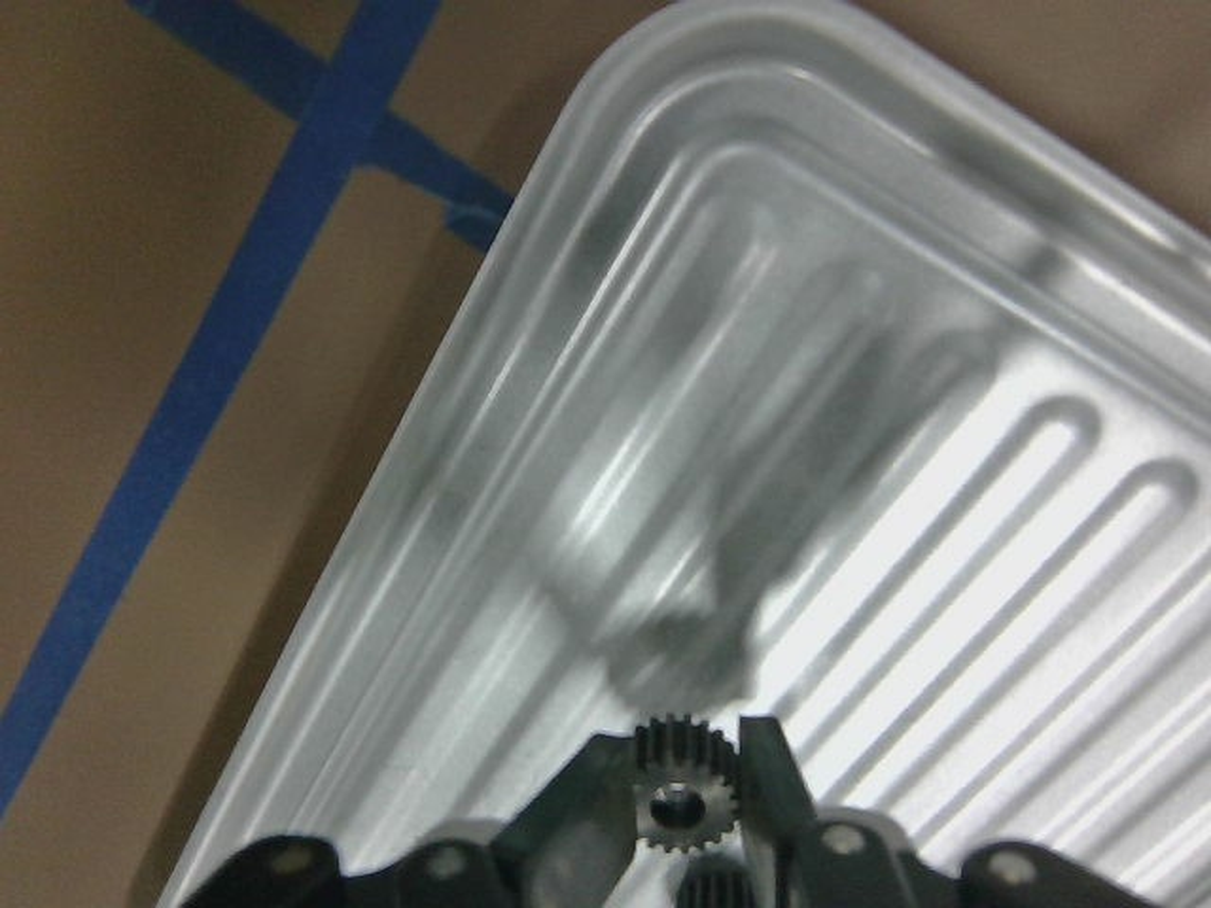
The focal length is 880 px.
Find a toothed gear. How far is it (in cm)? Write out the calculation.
Pixel: (684, 757)
Edges: (636, 783), (733, 783)
Apparent span = 733 - 636 = 97 px
True span ≈ 1.5 cm
Depth = focal length × true span / apparent span = 880 × 1.5 / 97 = 13.6 cm
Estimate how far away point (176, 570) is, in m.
0.17
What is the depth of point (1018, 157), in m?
0.12
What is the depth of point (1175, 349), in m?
0.13
